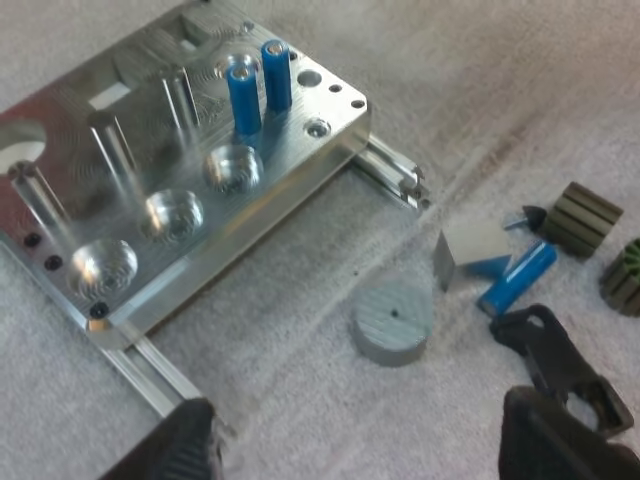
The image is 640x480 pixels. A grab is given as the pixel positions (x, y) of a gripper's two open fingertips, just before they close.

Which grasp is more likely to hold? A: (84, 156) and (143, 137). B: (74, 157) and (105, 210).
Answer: A

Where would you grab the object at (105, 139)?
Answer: [[87, 163], [145, 142]]

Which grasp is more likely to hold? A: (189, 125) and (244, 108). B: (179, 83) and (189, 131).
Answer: B

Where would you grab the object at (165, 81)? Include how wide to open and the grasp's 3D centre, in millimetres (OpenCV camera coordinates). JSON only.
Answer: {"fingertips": [[154, 113], [210, 101]], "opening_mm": 38, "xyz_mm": [-102, -97, 415]}

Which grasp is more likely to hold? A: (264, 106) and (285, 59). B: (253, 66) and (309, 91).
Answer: B

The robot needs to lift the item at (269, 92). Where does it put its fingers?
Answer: [[243, 65], [311, 100]]

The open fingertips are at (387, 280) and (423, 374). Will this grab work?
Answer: Yes

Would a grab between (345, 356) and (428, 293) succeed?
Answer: Yes

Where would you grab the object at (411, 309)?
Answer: [[338, 315], [444, 343]]

